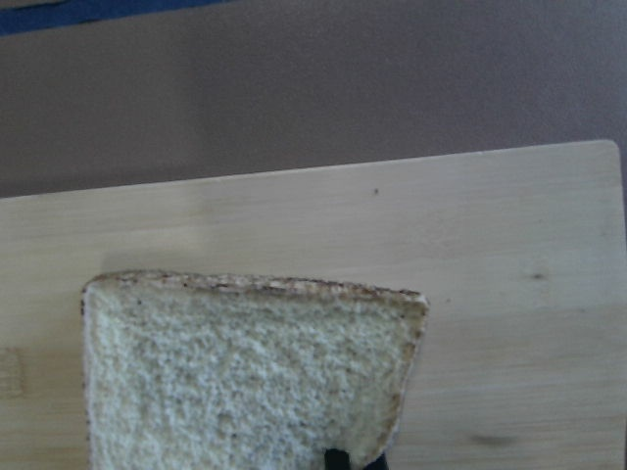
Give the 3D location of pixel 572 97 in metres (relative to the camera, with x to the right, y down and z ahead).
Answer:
(0.094, -0.050, 0.165)

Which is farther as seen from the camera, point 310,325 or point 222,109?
point 222,109

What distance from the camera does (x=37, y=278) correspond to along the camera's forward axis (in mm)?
165

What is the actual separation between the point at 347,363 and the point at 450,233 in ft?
0.18

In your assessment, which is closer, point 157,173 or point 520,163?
point 520,163

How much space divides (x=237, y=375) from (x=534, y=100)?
143mm

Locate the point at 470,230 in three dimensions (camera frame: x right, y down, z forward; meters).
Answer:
(0.054, -0.001, 0.156)

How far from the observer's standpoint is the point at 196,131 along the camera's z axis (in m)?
0.17

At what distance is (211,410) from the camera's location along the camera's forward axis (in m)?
0.15

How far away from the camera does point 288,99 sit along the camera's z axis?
17.1 centimetres

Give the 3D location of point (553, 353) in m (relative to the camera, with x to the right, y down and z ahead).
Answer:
(0.082, 0.041, 0.155)

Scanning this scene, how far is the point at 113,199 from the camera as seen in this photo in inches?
6.43

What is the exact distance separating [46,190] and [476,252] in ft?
0.54

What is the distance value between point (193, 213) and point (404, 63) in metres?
0.10

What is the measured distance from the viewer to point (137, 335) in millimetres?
148

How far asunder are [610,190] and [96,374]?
0.18 meters

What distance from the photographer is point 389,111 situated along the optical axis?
169mm

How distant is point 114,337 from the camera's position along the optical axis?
0.15 meters

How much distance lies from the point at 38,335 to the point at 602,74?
226 millimetres

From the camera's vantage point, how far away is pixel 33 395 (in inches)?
6.51
